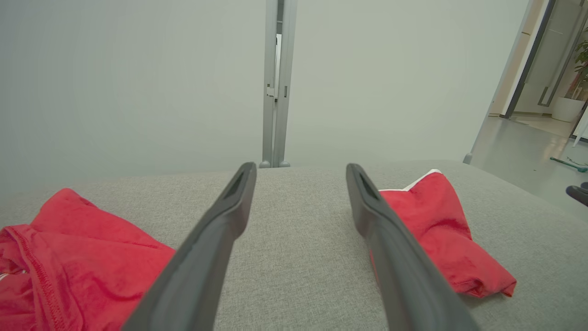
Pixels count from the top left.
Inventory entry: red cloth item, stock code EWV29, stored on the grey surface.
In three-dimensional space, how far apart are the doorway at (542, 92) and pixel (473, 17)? 3.795 m
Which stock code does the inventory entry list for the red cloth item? The listed stock code is EWV29.
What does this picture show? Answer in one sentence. Two dark gripper fingers reach over a grey textured surface with a red cloth item on each side, in front of pale panels.
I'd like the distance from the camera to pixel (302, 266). 0.252 m
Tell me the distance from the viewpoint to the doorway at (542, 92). 3.086 m
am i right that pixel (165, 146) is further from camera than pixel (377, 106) no
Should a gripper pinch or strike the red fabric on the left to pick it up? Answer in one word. Pinch
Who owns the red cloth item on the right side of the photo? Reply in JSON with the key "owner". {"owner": "can't tell from the photo"}
